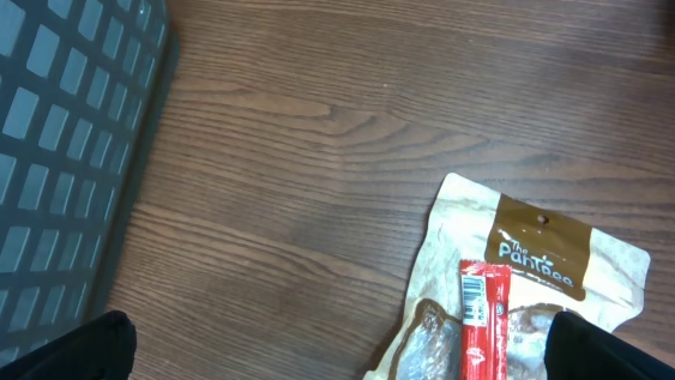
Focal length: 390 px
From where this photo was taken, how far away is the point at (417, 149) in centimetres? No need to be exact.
Around 32 cm.
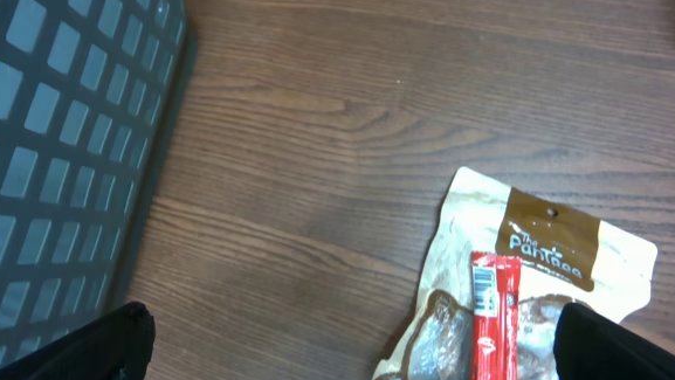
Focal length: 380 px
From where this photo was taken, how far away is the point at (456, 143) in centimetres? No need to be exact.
Around 31 cm.
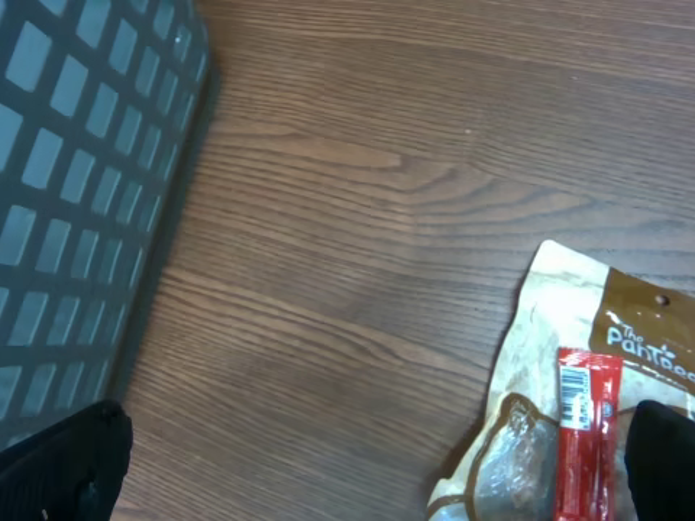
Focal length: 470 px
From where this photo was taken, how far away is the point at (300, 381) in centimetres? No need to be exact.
Around 32 cm.
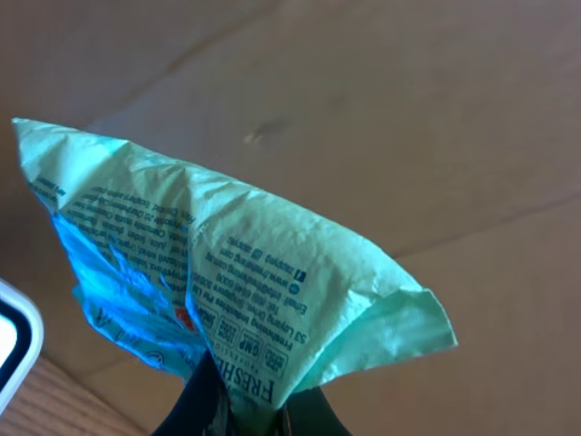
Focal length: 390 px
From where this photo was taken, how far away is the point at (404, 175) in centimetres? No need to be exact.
Around 19 cm.
